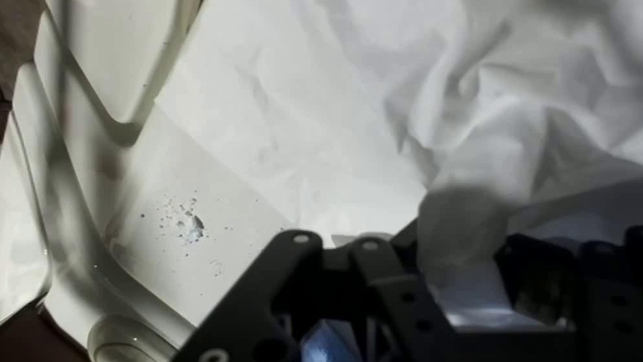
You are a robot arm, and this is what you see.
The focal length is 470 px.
Work out how far pixel column 170, row 24 is from the camera's viewpoint. A rough figure will do. Answer: 8 inches
What's the distance to the sheet @ column 377, row 65 from the camera position? A rough figure will do. Answer: 6 inches
So how far away from us is pixel column 212, row 141 in this picture? A rough figure will do. Answer: 9 inches
Estimate how far pixel column 15, row 70 lies from the sheet @ column 377, row 65 in the physical scene. A rough figure will do. Answer: 81 inches
